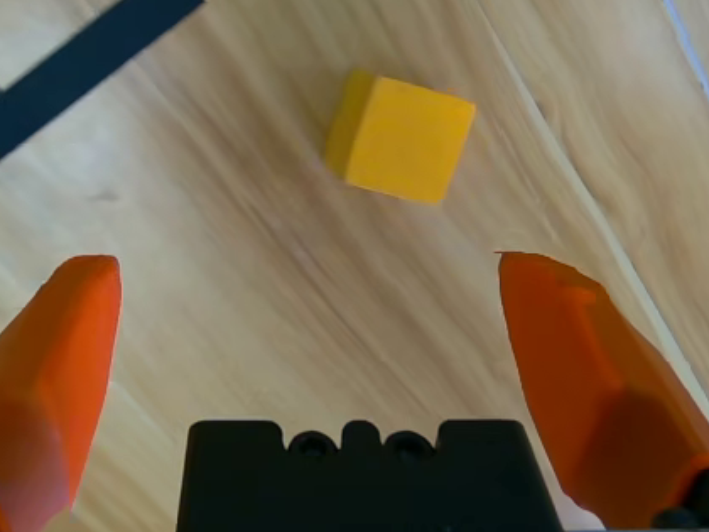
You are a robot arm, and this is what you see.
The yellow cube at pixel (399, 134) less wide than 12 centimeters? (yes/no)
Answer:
Yes
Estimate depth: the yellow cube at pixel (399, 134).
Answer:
0.233 meters
